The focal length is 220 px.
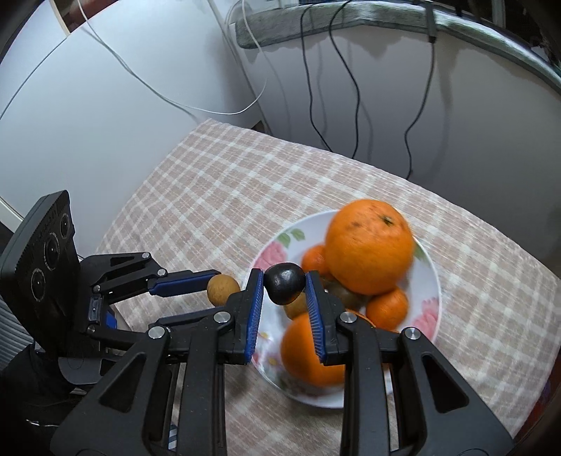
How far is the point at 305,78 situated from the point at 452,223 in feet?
1.312

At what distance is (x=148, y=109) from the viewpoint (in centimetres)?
34.8

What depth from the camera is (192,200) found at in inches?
12.70

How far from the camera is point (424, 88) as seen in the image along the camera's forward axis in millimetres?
246

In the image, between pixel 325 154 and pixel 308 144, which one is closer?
pixel 325 154

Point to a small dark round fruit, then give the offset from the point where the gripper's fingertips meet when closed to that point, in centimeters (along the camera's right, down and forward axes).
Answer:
[284,282], offset (0.0, -0.2, -1.3)

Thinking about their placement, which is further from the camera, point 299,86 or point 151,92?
point 299,86

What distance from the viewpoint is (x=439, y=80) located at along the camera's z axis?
0.697ft

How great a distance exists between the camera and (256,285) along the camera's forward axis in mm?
103

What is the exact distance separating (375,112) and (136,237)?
1.660ft

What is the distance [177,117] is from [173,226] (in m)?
0.278

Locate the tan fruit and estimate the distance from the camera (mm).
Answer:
(222,288), 141 mm

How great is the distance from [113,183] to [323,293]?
0.477 m

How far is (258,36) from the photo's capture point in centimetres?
33.3

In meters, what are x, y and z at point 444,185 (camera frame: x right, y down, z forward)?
(0.350, -0.077, 0.366)

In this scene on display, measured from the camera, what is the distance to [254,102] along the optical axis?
21.59 inches

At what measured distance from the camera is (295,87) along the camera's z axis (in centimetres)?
43.3

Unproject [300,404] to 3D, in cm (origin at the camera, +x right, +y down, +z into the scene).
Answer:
(1.7, 17.1, 14.7)

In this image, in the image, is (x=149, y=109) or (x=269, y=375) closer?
(x=269, y=375)
